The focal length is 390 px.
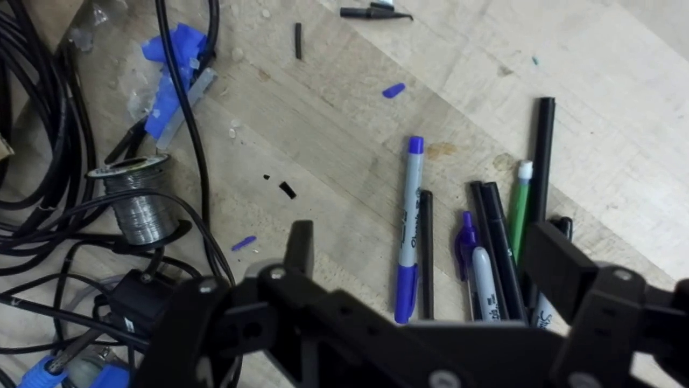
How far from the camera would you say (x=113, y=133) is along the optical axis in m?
0.294

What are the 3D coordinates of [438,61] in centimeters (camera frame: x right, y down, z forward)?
(5.5, -8.0, 23.6)

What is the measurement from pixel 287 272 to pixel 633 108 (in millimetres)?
224

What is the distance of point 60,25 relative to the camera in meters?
0.248

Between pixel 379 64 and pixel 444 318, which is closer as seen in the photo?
pixel 379 64

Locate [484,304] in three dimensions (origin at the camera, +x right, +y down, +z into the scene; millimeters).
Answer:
(92, 73, 262)

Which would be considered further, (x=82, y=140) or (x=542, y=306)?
(x=82, y=140)

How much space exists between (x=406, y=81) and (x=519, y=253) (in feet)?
0.439

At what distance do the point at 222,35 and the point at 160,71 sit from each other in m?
0.049

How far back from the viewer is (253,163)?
0.281m

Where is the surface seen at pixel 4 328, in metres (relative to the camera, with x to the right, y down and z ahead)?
(-0.332, 0.130, 0.384)

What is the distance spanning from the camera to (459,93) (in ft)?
0.786

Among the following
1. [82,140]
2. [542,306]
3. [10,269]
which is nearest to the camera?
[542,306]

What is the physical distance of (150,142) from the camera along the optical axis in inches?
11.37

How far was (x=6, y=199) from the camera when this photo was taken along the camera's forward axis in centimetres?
33.3

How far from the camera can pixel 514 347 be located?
8.9 centimetres

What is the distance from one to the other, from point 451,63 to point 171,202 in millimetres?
209

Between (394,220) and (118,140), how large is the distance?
0.213 meters

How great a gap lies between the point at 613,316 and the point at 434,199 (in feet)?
0.578

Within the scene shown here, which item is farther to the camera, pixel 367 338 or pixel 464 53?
pixel 464 53

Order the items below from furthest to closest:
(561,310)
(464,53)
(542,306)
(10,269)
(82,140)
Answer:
(10,269), (82,140), (542,306), (464,53), (561,310)

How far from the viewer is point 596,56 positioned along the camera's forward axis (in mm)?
220

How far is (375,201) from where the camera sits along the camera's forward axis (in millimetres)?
273
